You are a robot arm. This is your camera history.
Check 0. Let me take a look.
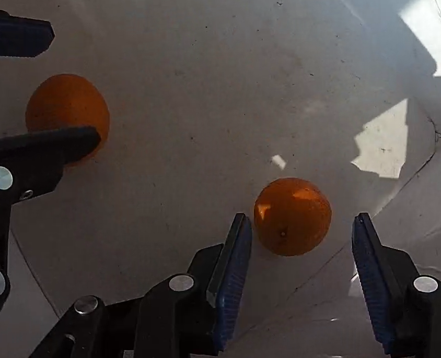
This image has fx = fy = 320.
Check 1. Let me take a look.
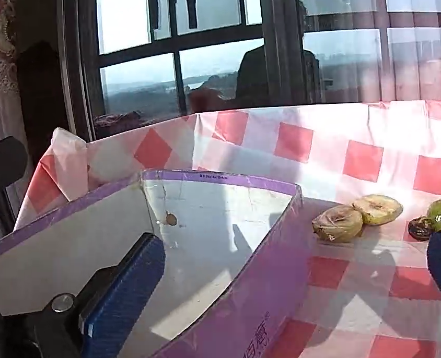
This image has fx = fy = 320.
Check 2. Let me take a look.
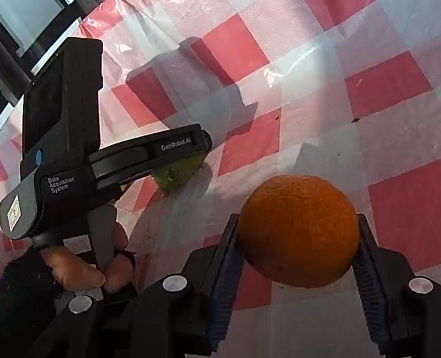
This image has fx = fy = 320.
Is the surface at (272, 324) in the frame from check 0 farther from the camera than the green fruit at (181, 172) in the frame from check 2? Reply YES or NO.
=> NO
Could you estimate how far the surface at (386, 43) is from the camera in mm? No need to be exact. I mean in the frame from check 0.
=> 219 millimeters
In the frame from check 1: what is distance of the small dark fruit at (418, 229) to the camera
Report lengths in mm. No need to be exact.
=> 356 millimeters
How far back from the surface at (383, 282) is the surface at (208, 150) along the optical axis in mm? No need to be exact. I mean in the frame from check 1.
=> 250 millimeters
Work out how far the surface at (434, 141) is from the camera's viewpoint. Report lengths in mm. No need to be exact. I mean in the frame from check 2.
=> 141 millimeters
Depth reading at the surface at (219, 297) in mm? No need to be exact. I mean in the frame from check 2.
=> 81 millimeters
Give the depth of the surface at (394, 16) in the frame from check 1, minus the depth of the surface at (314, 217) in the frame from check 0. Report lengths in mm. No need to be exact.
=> 435 millimeters
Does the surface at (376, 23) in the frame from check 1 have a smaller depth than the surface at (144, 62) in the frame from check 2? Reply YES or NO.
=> NO
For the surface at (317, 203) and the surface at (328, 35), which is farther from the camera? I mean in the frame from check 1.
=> The surface at (328, 35)
